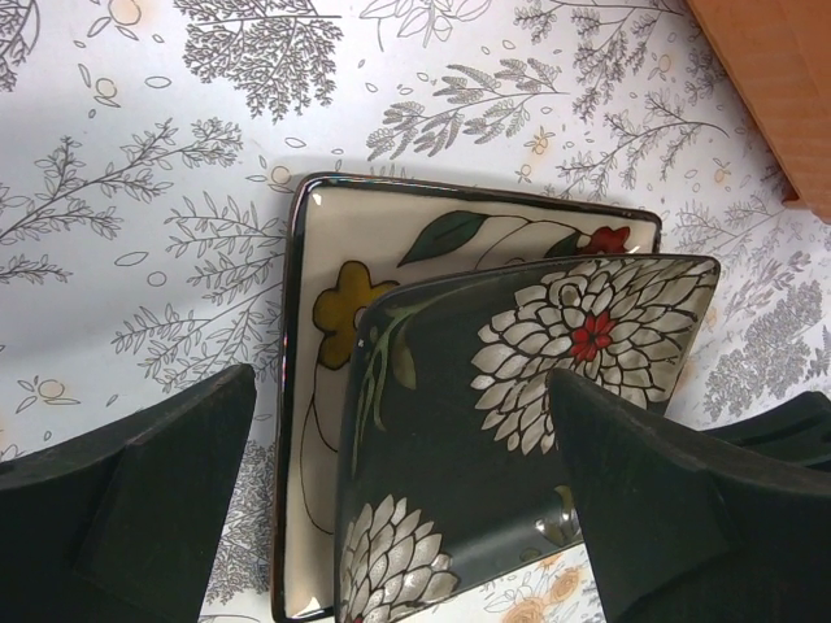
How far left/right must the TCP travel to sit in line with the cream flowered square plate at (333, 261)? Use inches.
Best guess: 1.1 in left.
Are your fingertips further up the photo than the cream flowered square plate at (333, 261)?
No.
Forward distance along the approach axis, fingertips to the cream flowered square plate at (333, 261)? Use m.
Roughly 0.067 m.
